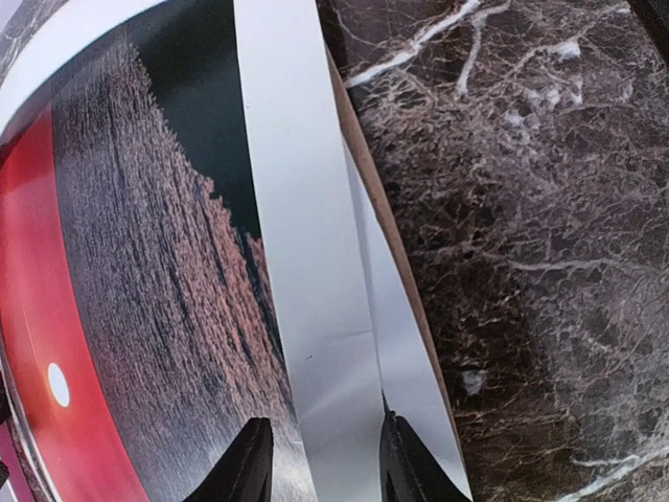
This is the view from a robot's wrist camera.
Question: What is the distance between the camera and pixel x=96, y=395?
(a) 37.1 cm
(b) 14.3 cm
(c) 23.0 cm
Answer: b

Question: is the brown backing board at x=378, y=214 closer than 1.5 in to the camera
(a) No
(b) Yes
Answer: a

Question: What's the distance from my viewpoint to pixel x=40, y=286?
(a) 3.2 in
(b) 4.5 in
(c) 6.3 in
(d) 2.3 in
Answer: c

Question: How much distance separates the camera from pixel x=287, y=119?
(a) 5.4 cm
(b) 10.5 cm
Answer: b

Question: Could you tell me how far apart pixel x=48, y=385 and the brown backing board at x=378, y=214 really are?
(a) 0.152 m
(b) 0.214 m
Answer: b

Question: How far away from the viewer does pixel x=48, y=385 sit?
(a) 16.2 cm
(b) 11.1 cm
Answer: a

